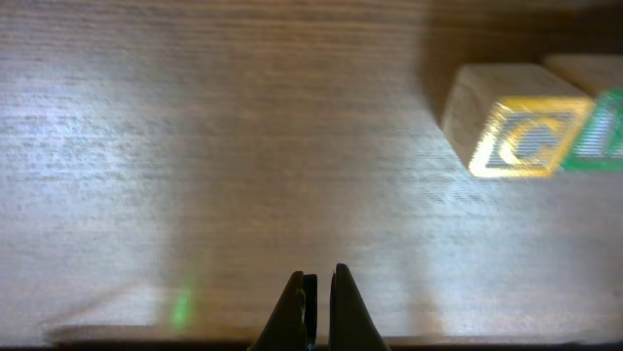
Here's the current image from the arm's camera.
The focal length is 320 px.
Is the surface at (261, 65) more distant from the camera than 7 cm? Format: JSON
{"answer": true}

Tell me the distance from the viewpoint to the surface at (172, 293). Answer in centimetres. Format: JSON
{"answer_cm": 20.8}

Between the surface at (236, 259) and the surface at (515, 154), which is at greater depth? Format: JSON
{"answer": "surface at (236, 259)"}

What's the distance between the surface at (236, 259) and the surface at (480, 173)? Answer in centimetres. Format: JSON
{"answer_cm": 13.8}

